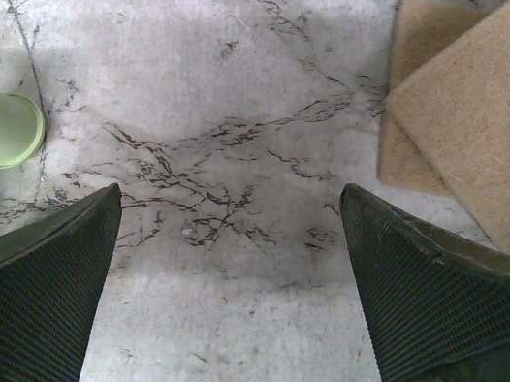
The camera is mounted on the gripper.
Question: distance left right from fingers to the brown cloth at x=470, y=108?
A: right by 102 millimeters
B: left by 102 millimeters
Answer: A

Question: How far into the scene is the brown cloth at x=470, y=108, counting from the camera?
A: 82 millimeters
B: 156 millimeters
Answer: B

